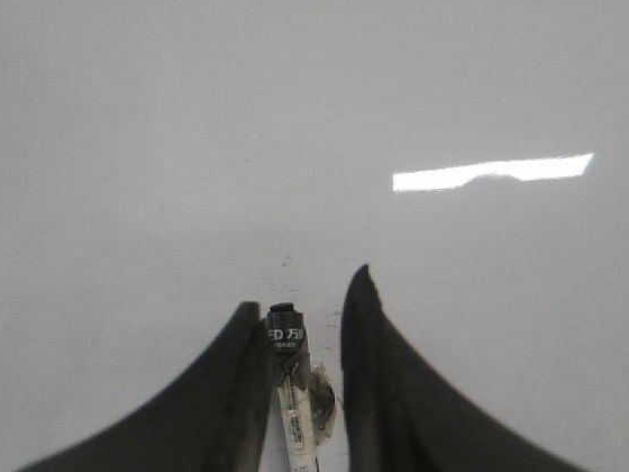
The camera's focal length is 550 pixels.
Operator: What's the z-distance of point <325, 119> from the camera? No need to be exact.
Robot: 31cm
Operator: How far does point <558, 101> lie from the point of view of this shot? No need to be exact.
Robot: 30cm
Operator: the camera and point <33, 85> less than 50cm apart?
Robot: yes
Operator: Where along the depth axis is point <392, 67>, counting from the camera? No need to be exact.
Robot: 30cm
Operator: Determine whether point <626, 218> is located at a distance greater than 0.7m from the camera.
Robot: no
